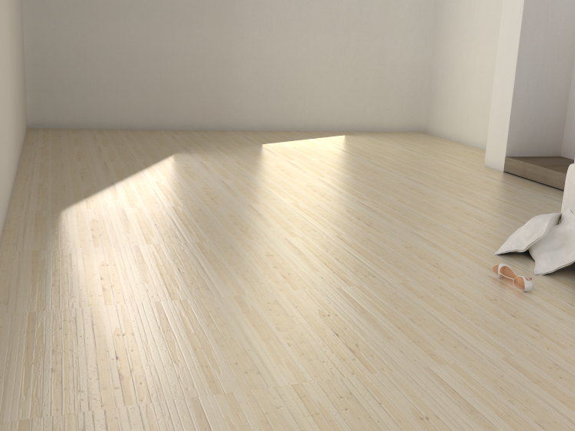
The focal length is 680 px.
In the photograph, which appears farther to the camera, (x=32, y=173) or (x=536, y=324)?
(x=32, y=173)

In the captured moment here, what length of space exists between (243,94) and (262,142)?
1.13 m

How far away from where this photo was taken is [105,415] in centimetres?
224

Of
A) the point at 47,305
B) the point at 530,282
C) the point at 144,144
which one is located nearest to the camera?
the point at 47,305

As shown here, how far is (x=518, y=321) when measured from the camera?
313cm

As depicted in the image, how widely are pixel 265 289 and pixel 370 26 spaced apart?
22.2ft

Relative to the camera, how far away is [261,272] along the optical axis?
11.9ft

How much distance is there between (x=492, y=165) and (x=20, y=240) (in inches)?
195

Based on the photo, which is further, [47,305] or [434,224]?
[434,224]

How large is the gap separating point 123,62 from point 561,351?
22.7 ft

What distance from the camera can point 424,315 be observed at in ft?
10.3

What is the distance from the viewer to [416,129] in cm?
998

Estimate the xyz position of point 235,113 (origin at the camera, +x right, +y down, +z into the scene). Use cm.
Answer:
(-69, -135, 907)

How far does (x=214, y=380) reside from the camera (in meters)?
2.49

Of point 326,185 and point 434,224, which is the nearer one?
point 434,224

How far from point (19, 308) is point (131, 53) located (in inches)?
236

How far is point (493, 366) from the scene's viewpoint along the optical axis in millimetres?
2672

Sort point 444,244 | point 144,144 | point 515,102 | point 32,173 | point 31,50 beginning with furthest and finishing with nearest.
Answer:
point 31,50 > point 144,144 > point 515,102 > point 32,173 > point 444,244

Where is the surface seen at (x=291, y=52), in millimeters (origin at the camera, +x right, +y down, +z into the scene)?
(53, -2183, 9101)

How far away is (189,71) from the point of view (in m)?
8.75

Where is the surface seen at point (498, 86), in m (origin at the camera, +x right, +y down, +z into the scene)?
(2.20, -1.35, 7.05)

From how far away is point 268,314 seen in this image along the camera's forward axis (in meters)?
3.09

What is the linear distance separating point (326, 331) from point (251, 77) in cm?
654
